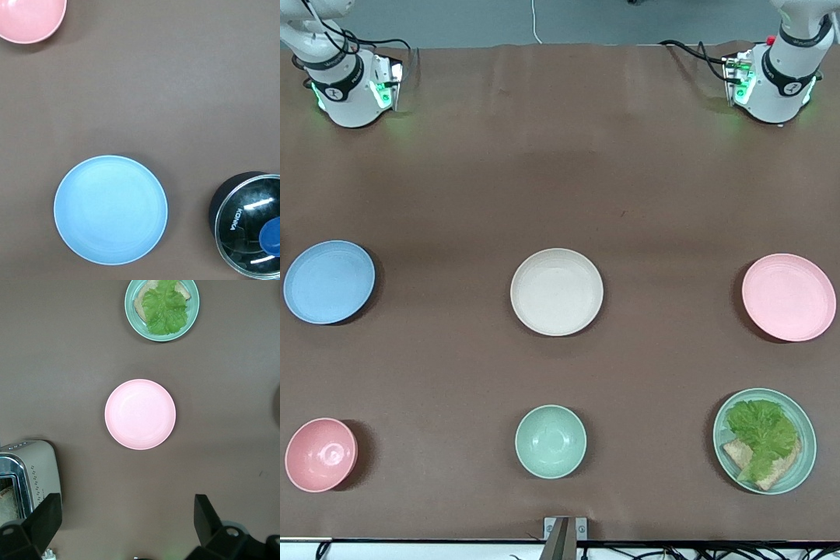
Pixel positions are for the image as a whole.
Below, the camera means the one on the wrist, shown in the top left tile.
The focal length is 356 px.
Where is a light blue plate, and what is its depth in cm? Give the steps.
Position in the image: (111, 210)
Edge pixels: (53, 210), (168, 210)
Apparent span = 168 - 53 = 115 px
Physical span ≈ 20.1 cm
Distance from the camera = focal length × physical span / apparent span = 356 × 20.1 / 115 = 62.2 cm
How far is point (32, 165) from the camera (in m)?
0.633
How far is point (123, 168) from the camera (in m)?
0.628
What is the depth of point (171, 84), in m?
0.605
